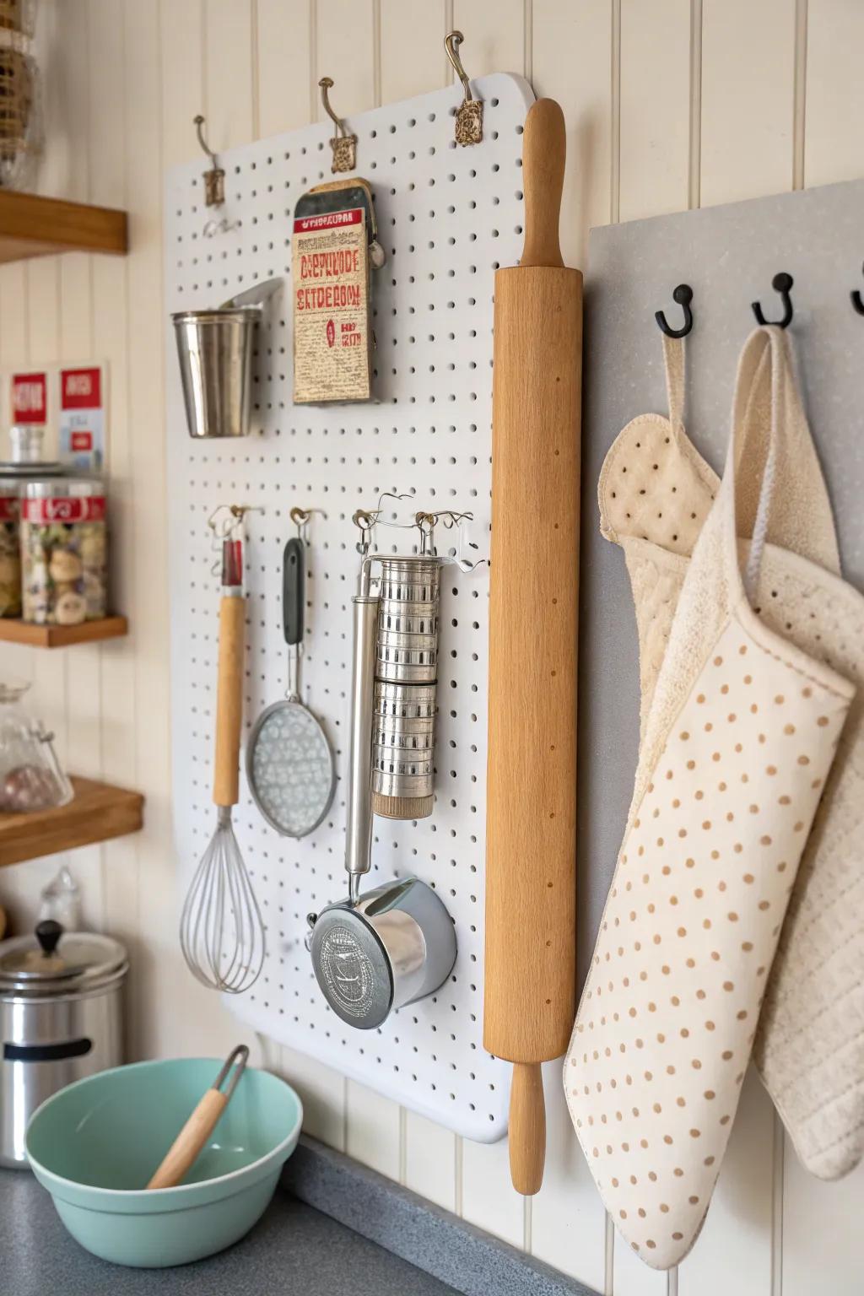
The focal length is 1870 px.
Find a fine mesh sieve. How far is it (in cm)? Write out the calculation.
Position in the image: (290, 731)
Endpoints: (290, 834), (295, 537)
Size in the image = sqrt((295 - 290)^2 + (834 - 537)^2) = 297 px
Physical size ≈ 16.0 cm
Depth = focal length * physical size / size in the image = 1870 * 16.0 / 297 = 100.7 cm
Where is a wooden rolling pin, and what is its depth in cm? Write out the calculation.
Position in the image: (530, 650)
Endpoints: (522, 1187), (546, 99)
Size in the image = sqrt((546 - 522)^2 + (1187 - 99)^2) = 1088 px
Physical size ≈ 49.7 cm
Depth = focal length * physical size / size in the image = 1870 * 49.7 / 1088 = 85.4 cm
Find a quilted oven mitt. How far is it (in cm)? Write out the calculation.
Position in the image: (706, 846)
Endpoints: (641, 1255), (784, 341)
Size in the image = sqrt((784 - 641)^2 + (1255 - 341)^2) = 925 px
Physical size ≈ 38.6 cm
Depth = focal length * physical size / size in the image = 1870 * 38.6 / 925 = 78.0 cm
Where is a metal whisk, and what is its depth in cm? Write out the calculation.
Position in the image: (223, 866)
Endpoints: (223, 990), (234, 524)
Size in the image = sqrt((234 - 223)^2 + (990 - 524)^2) = 466 px
Physical size ≈ 26.3 cm
Depth = focal length * physical size / size in the image = 1870 * 26.3 / 466 = 105.5 cm
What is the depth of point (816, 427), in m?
0.789
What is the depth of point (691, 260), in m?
0.821
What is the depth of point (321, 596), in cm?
98.8
